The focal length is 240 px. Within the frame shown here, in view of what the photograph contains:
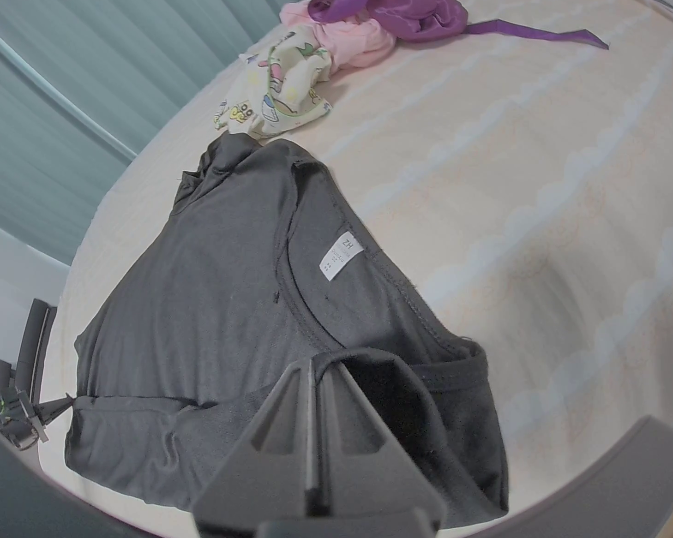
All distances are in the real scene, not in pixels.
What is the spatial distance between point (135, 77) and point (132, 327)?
153.5 cm

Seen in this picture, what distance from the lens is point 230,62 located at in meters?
0.98

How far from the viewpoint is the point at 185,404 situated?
0.16 meters

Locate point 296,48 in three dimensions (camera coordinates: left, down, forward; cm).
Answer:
(3.9, -24.7, 19.9)

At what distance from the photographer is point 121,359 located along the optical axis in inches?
9.08

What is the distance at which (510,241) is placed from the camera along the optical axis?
12.0cm

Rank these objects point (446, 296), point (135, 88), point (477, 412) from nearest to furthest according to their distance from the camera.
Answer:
point (477, 412), point (446, 296), point (135, 88)

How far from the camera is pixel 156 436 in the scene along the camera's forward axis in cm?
15.3

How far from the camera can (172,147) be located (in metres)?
0.53

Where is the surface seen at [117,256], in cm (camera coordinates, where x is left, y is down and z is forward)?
(47.2, -1.2, 39.5)

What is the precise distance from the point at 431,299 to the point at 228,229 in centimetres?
19.7

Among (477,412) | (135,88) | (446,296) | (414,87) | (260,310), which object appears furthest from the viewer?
(135,88)

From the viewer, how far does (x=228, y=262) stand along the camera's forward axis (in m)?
0.21

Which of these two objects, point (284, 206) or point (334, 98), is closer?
point (284, 206)

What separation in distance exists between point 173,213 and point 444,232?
1.132 feet

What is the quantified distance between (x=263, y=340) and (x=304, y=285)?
48 millimetres

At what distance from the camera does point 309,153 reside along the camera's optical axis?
20.2 cm

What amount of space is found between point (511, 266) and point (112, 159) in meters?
1.99

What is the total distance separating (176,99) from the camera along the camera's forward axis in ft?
3.33

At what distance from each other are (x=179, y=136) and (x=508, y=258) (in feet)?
2.63

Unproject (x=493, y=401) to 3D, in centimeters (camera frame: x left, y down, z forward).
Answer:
(-7.4, 6.3, 9.7)

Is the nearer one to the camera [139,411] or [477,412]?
[477,412]
